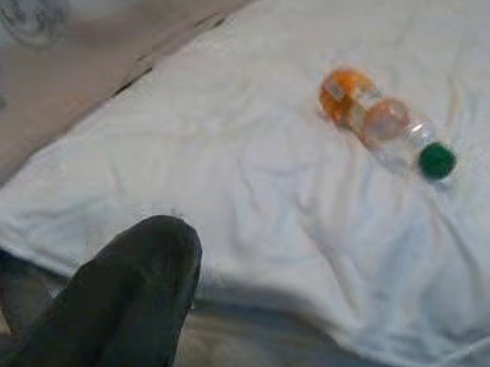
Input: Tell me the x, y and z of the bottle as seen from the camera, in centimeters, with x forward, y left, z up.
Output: (53.9, -7.2, 7.0)
